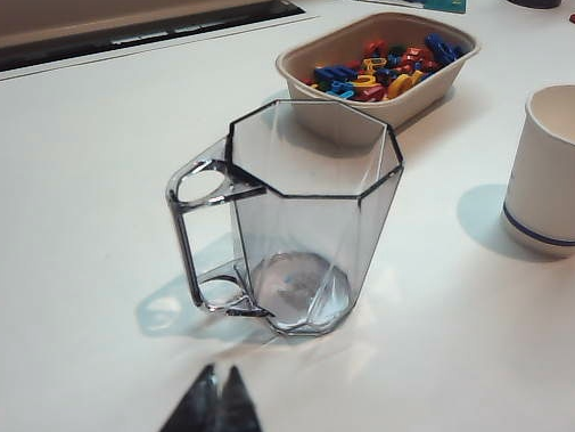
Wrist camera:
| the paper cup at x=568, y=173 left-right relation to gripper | Right. |
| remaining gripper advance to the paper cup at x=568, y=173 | 0.182 metres. |
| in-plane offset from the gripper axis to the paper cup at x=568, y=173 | Right by 0.167 metres and down by 0.052 metres. |
